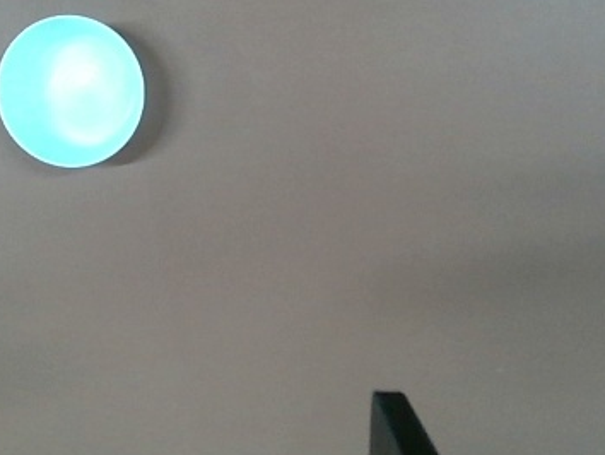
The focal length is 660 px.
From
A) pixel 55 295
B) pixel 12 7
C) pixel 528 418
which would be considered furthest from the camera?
pixel 528 418

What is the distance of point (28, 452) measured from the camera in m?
0.607

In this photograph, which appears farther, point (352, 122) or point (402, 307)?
point (402, 307)

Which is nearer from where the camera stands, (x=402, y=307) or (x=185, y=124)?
(x=185, y=124)

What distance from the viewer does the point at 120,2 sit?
0.528 metres

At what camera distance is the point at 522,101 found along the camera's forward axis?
0.562 meters

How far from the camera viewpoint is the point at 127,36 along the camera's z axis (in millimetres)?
534

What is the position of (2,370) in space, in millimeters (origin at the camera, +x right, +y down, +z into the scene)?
(-274, 131, 589)

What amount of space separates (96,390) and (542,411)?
1.296 ft

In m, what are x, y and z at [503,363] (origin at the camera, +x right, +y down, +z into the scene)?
(0.172, 0.116, 0.609)

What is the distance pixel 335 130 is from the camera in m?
0.559

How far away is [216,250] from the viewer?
1.888 feet

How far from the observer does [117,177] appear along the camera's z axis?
55.8 cm

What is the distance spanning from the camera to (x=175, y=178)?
0.561 meters

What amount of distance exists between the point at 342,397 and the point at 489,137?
0.850 feet

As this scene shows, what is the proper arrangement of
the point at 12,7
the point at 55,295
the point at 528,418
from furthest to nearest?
1. the point at 528,418
2. the point at 55,295
3. the point at 12,7

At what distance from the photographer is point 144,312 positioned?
1.916 feet

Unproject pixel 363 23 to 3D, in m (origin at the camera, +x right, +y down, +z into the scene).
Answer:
(0.049, -0.169, 0.542)

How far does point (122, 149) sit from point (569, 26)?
1.262 ft

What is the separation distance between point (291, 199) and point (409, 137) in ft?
0.366

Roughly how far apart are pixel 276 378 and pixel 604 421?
0.945 ft

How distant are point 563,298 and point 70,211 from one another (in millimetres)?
431

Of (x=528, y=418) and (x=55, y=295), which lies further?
(x=528, y=418)
